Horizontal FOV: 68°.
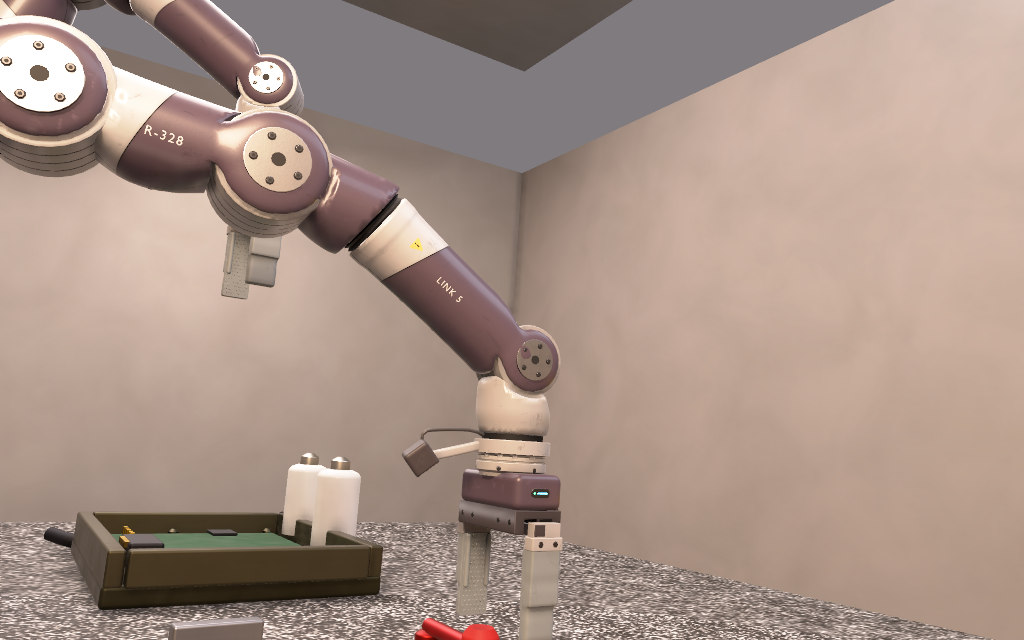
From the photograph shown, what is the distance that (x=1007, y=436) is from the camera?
73.32 inches

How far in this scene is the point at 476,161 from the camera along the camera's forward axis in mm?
3782

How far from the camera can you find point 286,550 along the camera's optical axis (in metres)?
1.24

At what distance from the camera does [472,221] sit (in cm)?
373.2

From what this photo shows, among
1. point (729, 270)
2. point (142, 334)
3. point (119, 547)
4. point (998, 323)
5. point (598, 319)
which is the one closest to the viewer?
point (119, 547)

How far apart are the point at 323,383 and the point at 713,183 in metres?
1.78

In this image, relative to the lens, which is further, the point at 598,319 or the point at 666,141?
the point at 598,319

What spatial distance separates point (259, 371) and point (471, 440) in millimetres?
1045

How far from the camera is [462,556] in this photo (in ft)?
2.34

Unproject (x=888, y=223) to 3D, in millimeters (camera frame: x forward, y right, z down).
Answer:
(2203, 1092, -280)

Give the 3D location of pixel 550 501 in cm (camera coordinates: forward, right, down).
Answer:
(65.6, 3.3, 15.7)

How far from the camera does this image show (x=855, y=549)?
2.14 meters

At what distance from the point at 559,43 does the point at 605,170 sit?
37.09 inches

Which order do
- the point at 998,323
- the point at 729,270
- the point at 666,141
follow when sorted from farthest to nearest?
1. the point at 666,141
2. the point at 729,270
3. the point at 998,323

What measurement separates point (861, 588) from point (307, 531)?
1.53 meters

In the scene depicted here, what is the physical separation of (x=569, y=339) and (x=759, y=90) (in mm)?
1300

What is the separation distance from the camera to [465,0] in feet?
11.69

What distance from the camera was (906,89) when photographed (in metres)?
2.22

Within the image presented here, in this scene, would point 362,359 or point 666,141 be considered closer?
point 666,141

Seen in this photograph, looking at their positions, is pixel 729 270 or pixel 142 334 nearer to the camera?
pixel 729 270

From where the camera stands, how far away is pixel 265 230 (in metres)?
0.62

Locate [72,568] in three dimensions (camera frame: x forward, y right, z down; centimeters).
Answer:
(139.1, -80.5, 45.5)

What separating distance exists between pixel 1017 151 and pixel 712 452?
1.27 m
